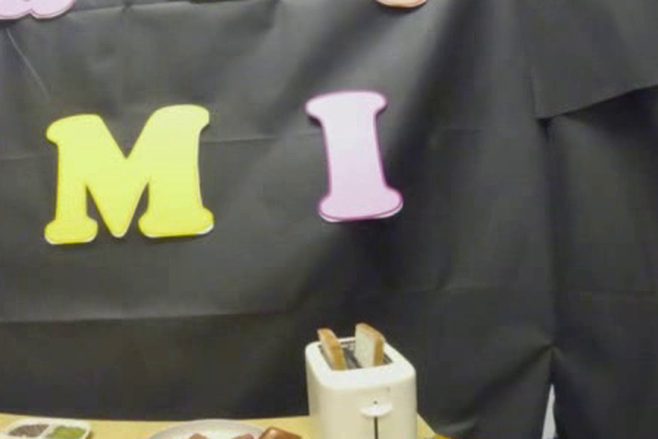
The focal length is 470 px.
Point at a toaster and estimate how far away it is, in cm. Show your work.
Pixel: (362, 400)
Edge pixels: (310, 412), (414, 404)
Span in pixels = √((414 - 310)² + (412 - 404)²) = 104 px
True span ≈ 13.3 cm
Depth = focal length · true span / span in pixels = 470 · 13.3 / 104 = 60.1 cm
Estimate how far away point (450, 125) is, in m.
0.973
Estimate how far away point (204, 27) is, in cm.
97.3
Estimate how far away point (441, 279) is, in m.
0.982
